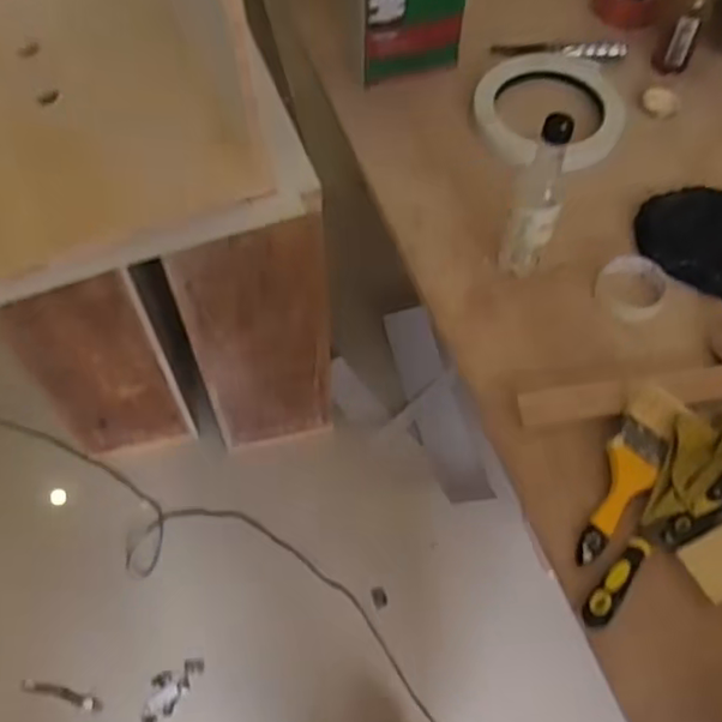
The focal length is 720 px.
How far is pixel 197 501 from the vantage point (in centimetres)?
155.9

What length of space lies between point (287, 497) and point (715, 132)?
105.8 cm

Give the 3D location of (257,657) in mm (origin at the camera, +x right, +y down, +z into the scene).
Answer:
(-207, 595, 1401)

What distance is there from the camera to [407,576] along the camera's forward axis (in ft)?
4.867

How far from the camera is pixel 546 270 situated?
3.020ft

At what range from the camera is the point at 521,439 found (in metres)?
0.785

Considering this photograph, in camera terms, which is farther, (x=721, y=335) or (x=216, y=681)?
(x=216, y=681)

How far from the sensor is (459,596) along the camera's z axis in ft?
4.739

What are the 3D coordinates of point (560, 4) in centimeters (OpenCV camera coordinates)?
(31.9, -56.5, 120.5)

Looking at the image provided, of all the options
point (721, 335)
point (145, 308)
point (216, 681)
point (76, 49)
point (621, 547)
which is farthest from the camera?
point (216, 681)

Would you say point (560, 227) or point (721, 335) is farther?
point (560, 227)

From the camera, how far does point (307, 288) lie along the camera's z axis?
121.0cm

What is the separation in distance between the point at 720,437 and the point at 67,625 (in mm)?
1225

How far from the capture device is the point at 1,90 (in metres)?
1.064

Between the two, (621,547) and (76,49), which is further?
(76,49)

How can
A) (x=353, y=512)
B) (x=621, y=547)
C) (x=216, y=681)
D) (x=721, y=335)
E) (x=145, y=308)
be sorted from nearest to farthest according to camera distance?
(x=621, y=547) → (x=721, y=335) → (x=145, y=308) → (x=216, y=681) → (x=353, y=512)

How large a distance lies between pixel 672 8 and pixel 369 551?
1114mm

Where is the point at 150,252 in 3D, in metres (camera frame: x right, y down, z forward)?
(-0.269, -0.135, 0.939)

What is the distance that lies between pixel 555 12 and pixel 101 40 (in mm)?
708

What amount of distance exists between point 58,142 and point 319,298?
449mm

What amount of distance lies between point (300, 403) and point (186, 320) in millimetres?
361

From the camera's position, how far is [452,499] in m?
1.543

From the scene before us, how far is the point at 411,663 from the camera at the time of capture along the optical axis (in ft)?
4.581
